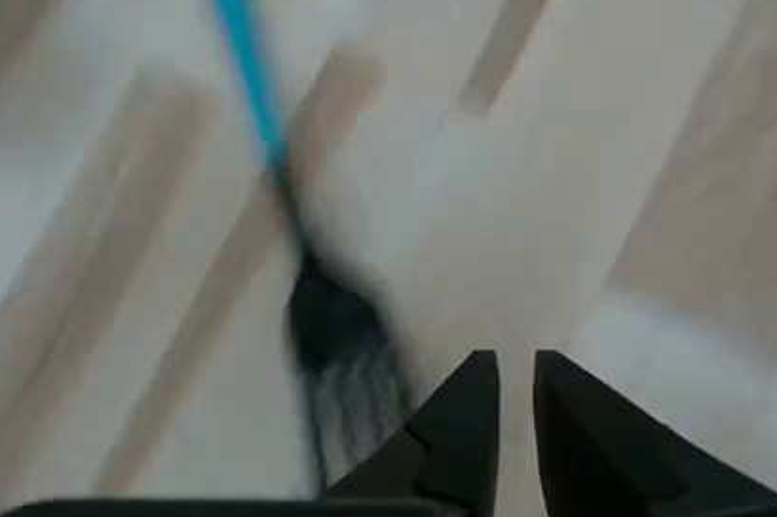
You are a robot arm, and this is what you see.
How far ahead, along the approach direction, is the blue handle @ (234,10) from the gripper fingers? The blue handle @ (234,10): 100 millimeters.
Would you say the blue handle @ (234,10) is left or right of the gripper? Left, as far as I can tell.
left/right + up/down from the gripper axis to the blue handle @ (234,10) It's 77 millimeters to the left and 64 millimeters up in the gripper's frame.
